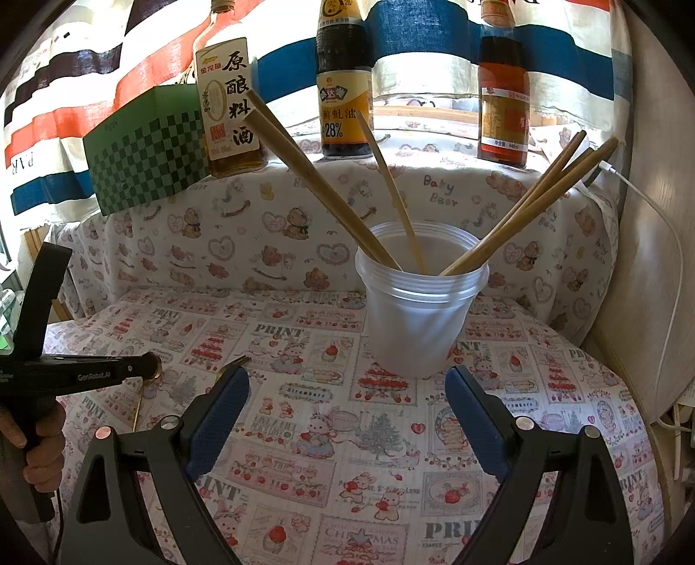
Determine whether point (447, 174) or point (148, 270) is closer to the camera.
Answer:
Point (447, 174).
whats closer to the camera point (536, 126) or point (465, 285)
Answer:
Point (465, 285).
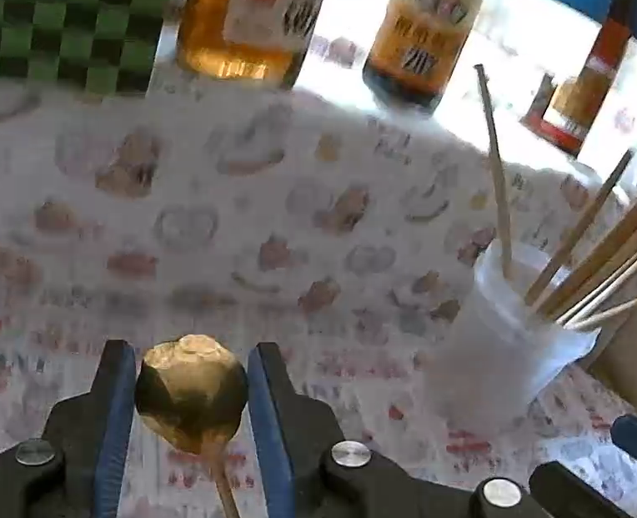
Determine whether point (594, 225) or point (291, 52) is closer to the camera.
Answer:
Point (291, 52).
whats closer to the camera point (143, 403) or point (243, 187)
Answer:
Point (143, 403).
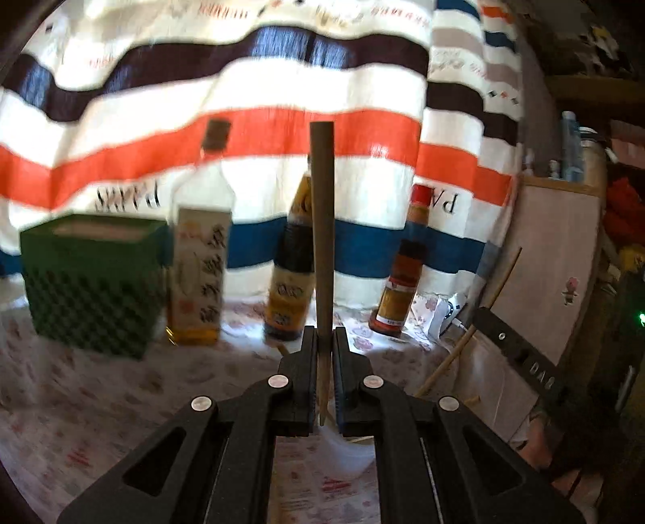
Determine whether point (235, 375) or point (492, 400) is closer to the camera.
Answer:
Point (235, 375).
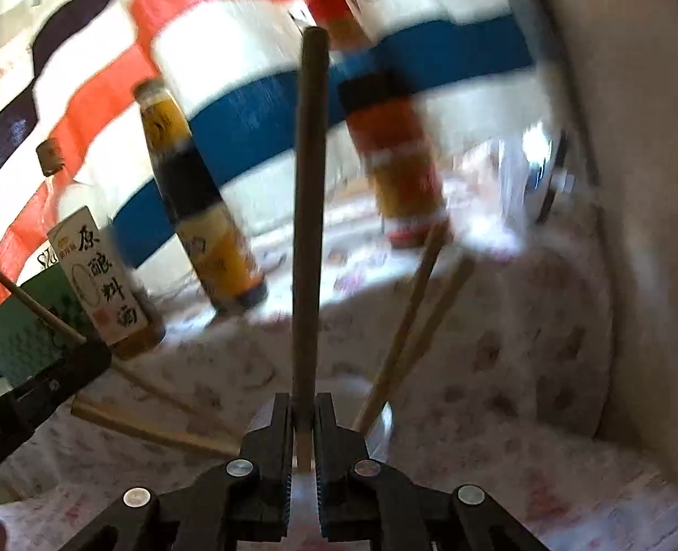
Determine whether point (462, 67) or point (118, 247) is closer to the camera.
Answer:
Point (462, 67).
